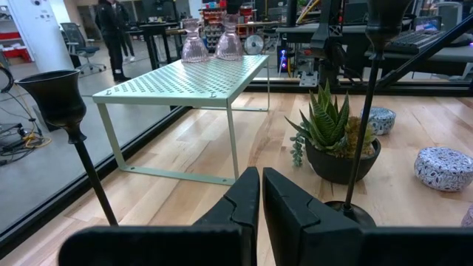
Which way should the spiky green plant near 322,130 be pushed to move it toward the nearest side edge of the photo, left or right?
right
For the spiky green plant near 322,130 to switch to the other side of the gripper, must it move right or left in the camera's view?
left
Which side of the dark pot near 332,167 do I nudge, left or right, so it ends up farther from the middle of the image?
left
